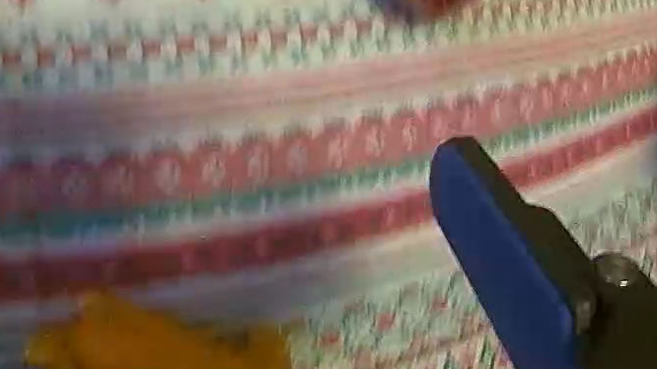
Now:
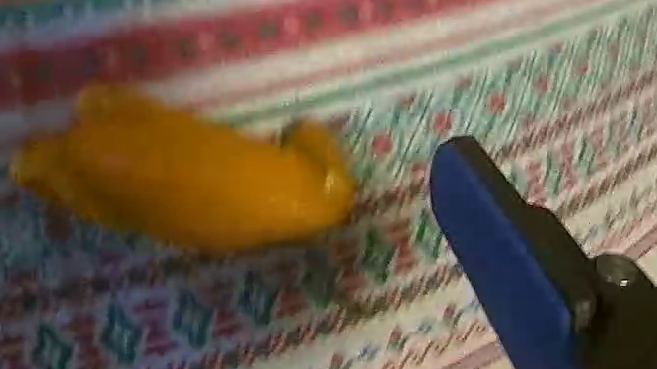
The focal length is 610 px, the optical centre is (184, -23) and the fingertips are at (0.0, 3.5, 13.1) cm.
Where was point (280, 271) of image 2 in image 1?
out of view
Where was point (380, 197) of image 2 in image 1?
out of view
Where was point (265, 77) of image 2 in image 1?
[236, 287]
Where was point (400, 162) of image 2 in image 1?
[344, 353]
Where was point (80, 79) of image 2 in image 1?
[84, 284]
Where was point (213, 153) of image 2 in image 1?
[187, 346]
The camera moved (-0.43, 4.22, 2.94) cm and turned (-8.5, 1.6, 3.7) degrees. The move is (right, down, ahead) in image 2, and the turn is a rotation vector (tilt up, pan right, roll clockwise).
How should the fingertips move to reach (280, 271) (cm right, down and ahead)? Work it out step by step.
In image 1: out of view, so can't triangulate
Depth by eye ≈ 13.8 cm
Right of the camera ≈ 2.4 cm
Down from the camera ≈ 7.4 cm
Offset = (right, down, depth) - fingertips = (2.4, 7.4, 13.8) - (0.0, 3.5, 13.1) = (2.4, 3.9, 0.7) cm
Between the fingers? no
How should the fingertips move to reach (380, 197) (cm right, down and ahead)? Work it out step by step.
In image 1: out of view, so can't triangulate
Depth by eye ≈ 14.9 cm
Right of the camera ≈ 5.2 cm
Down from the camera ≈ 5.9 cm
Offset = (right, down, depth) - fingertips = (5.2, 5.9, 14.9) - (0.0, 3.5, 13.1) = (5.2, 2.4, 1.8) cm
Between the fingers? no
